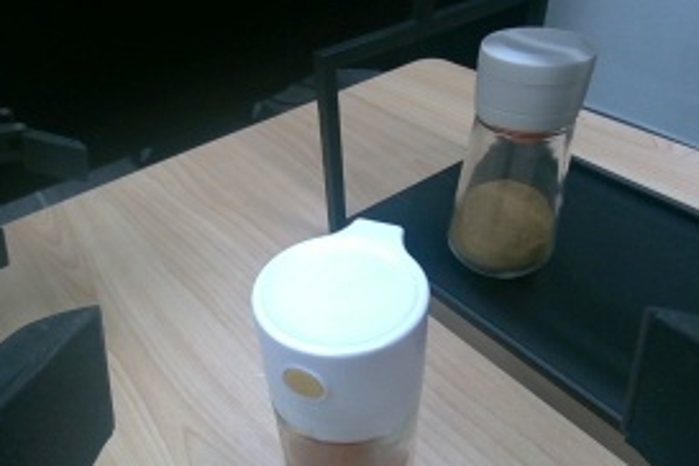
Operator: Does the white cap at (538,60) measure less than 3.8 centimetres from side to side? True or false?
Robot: False.
